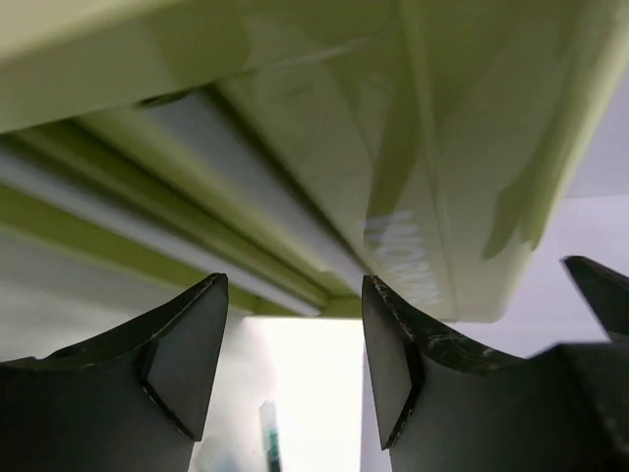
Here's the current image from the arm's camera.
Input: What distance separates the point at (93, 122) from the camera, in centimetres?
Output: That's 10.6cm.
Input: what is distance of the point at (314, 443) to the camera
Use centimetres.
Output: Approximately 47.2cm.
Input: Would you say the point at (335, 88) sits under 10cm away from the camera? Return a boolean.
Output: True
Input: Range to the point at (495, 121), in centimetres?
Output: The depth is 6.9cm.
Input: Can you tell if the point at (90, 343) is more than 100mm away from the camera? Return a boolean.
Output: False
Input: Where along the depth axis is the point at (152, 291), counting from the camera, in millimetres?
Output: I'd estimate 242mm.
